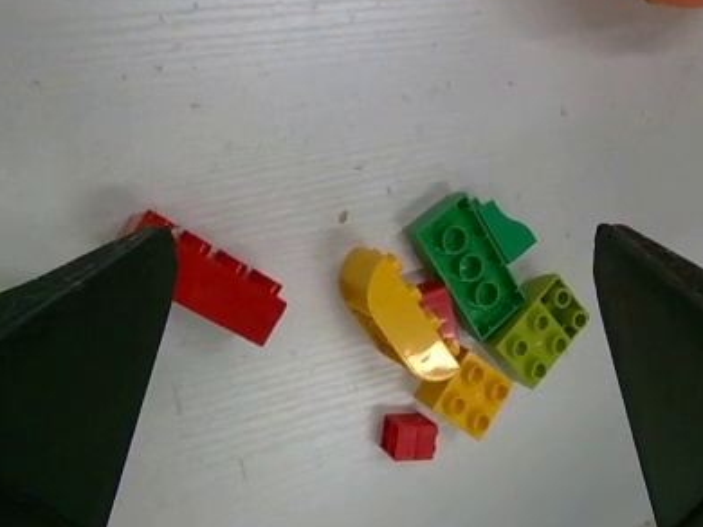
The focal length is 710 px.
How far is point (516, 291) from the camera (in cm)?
33.4
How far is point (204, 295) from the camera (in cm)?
25.6
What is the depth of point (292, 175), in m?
0.299
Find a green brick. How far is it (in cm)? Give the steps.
Position in the image: (456, 248)
Endpoints: (445, 282), (498, 248)
Apparent size = √((498 − 445)² + (282 − 248)²) = 63 px
Physical size ≈ 3.0 cm
Depth = focal length × physical size ÷ apparent size = 710 × 3.0 ÷ 63 = 33.8 cm
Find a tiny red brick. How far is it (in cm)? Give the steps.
Position in the image: (408, 432)
Endpoints: (383, 436), (437, 436)
Apparent size = 437 − 383 = 54 px
Physical size ≈ 2.4 cm
Depth = focal length × physical size ÷ apparent size = 710 × 2.4 ÷ 54 = 31.6 cm
